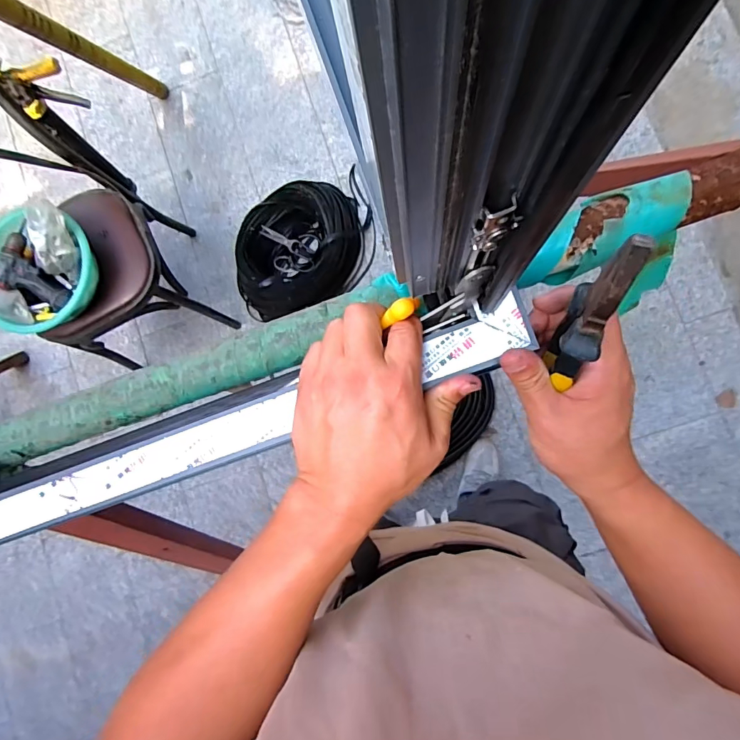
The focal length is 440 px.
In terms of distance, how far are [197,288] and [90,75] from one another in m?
1.050

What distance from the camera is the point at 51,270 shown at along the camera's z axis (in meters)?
1.107

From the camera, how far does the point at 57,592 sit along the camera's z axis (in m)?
1.579

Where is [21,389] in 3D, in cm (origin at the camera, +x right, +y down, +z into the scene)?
(-131.9, 7.8, 169.5)

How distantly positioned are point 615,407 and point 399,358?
0.513ft

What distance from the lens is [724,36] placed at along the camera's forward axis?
1484 mm

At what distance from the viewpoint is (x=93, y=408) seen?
46.1 centimetres

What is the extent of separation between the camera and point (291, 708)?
253 millimetres

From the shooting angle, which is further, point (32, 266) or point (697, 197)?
point (32, 266)

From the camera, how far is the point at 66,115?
1795 millimetres

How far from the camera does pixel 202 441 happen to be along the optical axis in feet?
1.178

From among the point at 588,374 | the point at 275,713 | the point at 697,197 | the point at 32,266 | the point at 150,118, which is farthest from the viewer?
the point at 150,118

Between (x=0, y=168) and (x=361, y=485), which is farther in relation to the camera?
(x=0, y=168)

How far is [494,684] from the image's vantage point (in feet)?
0.859

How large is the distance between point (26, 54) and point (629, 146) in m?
2.523

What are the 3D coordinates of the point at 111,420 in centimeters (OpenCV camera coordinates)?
(-27.0, 5.3, 46.4)

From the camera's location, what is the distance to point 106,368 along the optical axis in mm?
1635

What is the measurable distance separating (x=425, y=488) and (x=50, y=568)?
1.391 meters

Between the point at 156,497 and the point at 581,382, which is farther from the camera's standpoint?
the point at 156,497

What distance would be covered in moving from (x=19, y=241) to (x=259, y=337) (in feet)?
3.474

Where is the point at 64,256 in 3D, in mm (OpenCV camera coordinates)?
(-737, -272, 1090)

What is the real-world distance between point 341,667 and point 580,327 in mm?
265

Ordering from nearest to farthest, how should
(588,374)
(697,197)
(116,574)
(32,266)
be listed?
1. (588,374)
2. (697,197)
3. (32,266)
4. (116,574)
